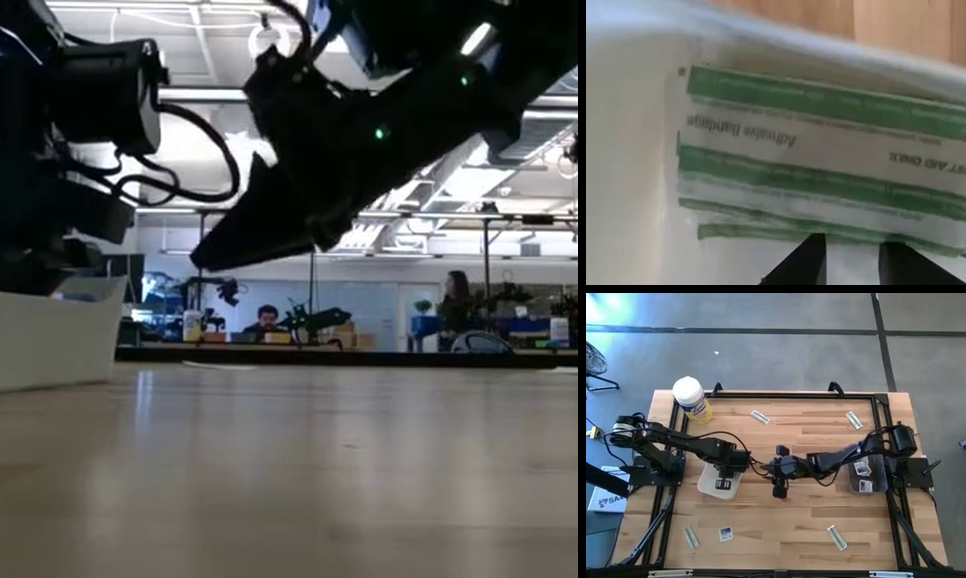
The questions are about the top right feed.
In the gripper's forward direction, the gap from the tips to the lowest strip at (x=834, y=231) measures 9 millimeters.
